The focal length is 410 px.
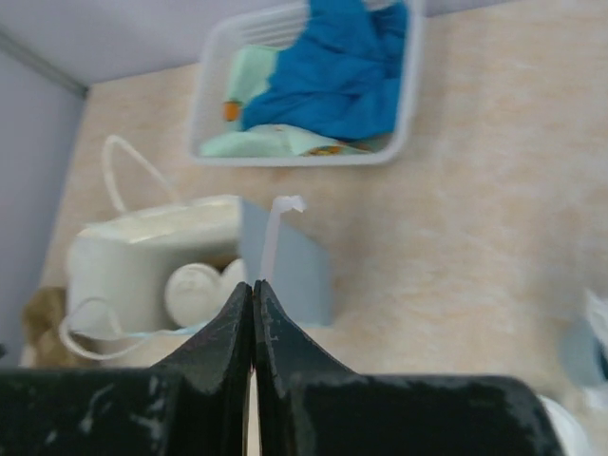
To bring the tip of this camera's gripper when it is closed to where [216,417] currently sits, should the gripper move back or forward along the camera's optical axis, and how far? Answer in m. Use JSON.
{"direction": "back", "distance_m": 0.103}

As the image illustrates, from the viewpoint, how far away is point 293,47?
624 millimetres

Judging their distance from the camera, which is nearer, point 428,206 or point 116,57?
point 428,206

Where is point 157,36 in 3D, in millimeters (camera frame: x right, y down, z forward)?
(-286, -372, 773)

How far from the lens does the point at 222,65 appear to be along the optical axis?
0.70 m

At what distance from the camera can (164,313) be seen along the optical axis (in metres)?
0.56

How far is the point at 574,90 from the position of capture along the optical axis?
55.7cm

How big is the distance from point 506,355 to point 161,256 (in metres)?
0.45

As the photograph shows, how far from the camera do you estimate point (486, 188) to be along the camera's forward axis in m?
0.56

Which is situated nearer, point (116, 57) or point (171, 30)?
point (171, 30)

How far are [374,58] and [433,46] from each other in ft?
0.42

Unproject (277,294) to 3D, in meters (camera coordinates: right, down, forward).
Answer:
(-0.028, 0.069, 0.428)

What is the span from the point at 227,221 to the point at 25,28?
28.08 inches

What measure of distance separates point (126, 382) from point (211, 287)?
0.51 meters

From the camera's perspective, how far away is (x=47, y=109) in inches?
35.91

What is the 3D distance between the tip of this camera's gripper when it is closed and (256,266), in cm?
24.6

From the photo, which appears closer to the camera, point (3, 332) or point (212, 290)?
point (212, 290)

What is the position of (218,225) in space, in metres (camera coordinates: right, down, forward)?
(-0.098, -0.003, 0.461)

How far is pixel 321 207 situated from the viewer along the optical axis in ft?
2.12

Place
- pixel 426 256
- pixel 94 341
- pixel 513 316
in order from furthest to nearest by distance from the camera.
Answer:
1. pixel 94 341
2. pixel 426 256
3. pixel 513 316

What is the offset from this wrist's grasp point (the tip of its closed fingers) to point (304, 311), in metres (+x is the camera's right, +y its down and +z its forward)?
(0.018, 0.079, 0.352)

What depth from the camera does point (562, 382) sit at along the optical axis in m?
0.48

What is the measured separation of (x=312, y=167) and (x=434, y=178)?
0.19m

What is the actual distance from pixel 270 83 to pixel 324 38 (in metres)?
0.10

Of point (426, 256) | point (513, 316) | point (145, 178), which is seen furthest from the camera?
point (145, 178)

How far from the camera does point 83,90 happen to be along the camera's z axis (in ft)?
3.22

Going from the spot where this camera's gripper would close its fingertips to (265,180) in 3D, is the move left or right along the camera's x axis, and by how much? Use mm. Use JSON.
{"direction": "left", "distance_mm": 49}
